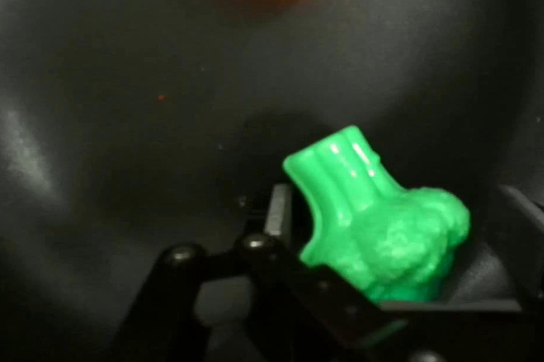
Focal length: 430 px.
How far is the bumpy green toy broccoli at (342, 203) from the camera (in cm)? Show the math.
Real size ≈ 6.5 cm
Edges: (284, 162), (444, 275)
Apparent size = √((444 − 284)² + (275 − 162)²) = 196 px
Distance = focal length × real size / apparent size = 430 × 6.5 / 196 = 14.3 cm
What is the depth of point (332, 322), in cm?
8.4
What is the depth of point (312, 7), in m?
0.148
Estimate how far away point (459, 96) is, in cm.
15.9
